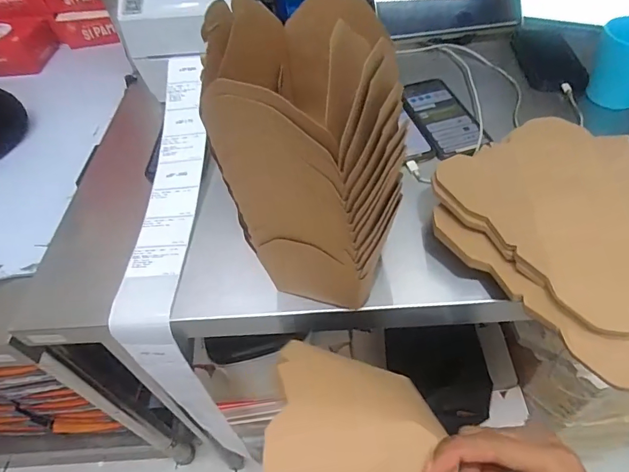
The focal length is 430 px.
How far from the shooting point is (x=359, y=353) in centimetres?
79.4

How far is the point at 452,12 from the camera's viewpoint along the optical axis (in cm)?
76.6

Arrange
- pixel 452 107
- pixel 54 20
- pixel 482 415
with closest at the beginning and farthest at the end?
pixel 452 107 → pixel 482 415 → pixel 54 20

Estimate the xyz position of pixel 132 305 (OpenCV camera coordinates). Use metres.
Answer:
(-0.190, 0.072, 0.461)

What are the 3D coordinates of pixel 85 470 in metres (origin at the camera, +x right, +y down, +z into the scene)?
(-0.643, 0.660, 1.259)

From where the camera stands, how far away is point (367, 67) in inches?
9.42

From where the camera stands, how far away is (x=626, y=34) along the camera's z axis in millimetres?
554

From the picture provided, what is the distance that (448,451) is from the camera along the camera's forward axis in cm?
26.1

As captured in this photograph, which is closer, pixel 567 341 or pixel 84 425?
pixel 567 341

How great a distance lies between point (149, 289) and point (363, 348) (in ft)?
1.472

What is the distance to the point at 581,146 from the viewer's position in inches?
20.16

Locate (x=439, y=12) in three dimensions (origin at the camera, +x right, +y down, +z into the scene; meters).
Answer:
(0.230, -0.413, 0.773)

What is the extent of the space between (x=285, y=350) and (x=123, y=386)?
0.528 m

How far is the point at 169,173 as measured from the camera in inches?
22.43

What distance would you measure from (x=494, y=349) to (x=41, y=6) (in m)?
1.130

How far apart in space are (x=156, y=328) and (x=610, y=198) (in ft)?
1.643

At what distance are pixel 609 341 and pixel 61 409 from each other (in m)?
1.054

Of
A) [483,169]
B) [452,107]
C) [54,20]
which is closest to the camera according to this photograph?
[483,169]

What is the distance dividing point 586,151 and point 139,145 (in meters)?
0.612

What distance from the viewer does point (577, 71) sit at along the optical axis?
2.082 feet

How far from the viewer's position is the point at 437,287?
1.755 ft

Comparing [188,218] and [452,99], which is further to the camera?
[452,99]

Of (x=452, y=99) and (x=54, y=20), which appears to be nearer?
(x=452, y=99)
